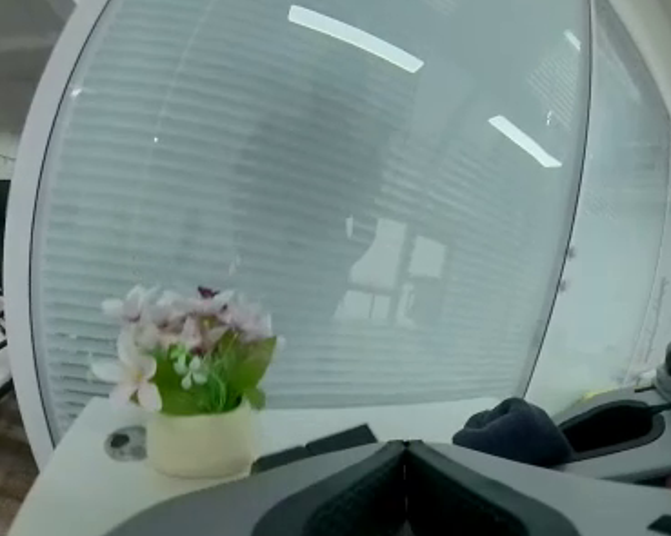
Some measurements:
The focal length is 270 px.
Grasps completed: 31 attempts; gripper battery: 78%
Q: From the spot at x=515, y=431, how far is the spot at x=591, y=278, in cm?
A: ~89.7 cm.
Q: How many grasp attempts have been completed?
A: 31 grasp attempts have been completed.
Q: What distance separates the spot at x=411, y=282 from the camera, in cm?
A: ~48.4 cm.
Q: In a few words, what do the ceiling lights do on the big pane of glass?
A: They cast bright reflections.
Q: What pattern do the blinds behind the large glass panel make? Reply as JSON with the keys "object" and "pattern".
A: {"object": "blinds", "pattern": "horizontal stripes"}
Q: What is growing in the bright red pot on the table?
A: The pot is actually cream or pale yellow, not bright red, and it holds pink and white flowers with green leaves.
